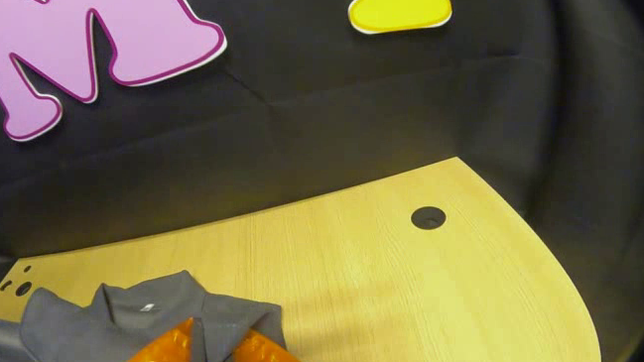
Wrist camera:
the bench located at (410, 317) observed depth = 13 in
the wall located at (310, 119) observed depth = 17 in
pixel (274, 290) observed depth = 16 in
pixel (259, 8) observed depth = 12 in
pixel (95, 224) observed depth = 18 in
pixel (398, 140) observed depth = 20 in
